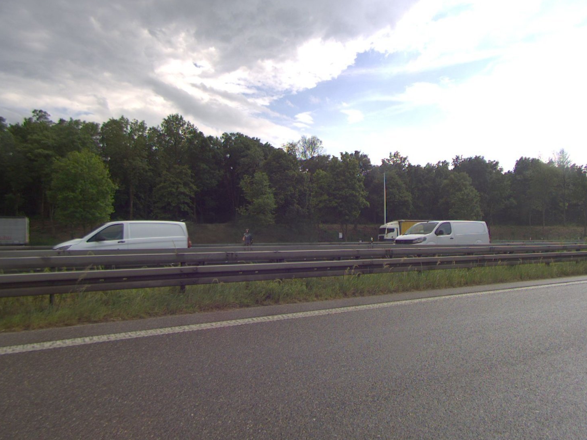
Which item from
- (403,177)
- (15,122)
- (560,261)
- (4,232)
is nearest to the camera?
(560,261)

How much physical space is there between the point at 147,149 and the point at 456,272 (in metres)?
74.2

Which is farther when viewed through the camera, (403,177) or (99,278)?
(403,177)

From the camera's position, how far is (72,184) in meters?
32.8

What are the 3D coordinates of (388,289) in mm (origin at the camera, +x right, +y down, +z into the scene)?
(2082, 1458, 8635)

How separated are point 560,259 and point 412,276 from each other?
7737 mm

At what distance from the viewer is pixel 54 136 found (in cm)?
5439

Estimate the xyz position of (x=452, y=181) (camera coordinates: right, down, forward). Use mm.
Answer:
(30480, -7117, 75582)

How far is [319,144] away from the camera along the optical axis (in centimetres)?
7313

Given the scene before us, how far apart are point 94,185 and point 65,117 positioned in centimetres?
3552

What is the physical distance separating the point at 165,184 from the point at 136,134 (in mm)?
9517

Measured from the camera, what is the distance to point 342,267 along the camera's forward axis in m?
8.48

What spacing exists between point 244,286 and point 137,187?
73819mm

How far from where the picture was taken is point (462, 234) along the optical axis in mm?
18267

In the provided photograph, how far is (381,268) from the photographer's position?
9.10 meters

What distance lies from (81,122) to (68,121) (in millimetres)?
1768

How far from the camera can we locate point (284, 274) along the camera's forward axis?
7.91 meters

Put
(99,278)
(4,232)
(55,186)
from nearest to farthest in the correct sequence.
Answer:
1. (99,278)
2. (55,186)
3. (4,232)

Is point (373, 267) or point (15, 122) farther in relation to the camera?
point (15, 122)

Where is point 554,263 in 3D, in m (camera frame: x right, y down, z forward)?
(8.43, 1.35, 12.64)

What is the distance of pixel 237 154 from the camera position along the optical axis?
7121cm

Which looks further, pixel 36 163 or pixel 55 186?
pixel 36 163

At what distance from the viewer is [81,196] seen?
34.0 m
